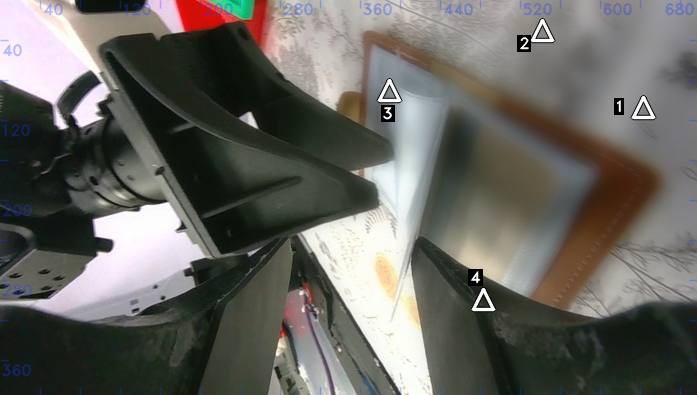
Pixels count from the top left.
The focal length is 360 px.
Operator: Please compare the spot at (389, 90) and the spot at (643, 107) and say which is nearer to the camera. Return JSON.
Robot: {"result": "spot at (643, 107)"}
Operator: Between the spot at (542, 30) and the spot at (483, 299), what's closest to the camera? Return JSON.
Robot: {"result": "spot at (483, 299)"}
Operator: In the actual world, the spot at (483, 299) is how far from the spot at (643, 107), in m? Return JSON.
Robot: {"result_m": 0.070}
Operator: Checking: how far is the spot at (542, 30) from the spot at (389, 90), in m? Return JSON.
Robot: {"result_m": 0.088}
